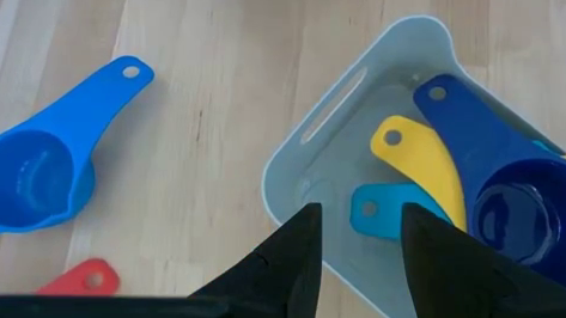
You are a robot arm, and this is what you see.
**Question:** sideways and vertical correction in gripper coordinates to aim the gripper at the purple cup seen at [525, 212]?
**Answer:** Right: 11.3 cm / down: 6.1 cm.

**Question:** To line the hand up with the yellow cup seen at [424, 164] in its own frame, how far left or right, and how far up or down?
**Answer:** Right: 4.6 cm / down: 2.7 cm.

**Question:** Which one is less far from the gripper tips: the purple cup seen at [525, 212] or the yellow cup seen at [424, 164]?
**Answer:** The yellow cup.

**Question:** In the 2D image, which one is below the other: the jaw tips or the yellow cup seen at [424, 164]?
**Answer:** The jaw tips.

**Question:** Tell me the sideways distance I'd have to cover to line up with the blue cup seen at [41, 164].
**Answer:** Left: 20.1 cm.

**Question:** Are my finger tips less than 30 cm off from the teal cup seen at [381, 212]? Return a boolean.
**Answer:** True

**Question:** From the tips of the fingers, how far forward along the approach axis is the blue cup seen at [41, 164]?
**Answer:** Approx. 14.2 cm.

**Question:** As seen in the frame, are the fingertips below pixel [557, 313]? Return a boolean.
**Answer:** False.

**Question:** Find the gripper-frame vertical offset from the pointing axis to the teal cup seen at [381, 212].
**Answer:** Down: 5.4 cm.

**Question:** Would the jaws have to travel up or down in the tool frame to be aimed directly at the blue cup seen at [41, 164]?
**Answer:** Down.

